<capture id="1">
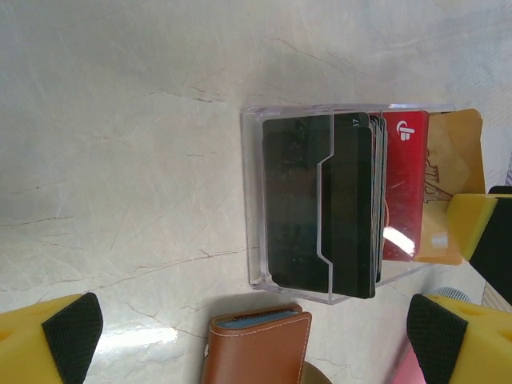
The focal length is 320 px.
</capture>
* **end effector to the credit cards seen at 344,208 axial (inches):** 2.7
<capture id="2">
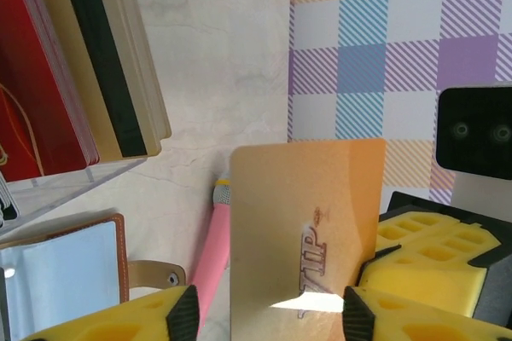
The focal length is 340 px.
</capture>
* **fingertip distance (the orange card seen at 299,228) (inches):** 0.9
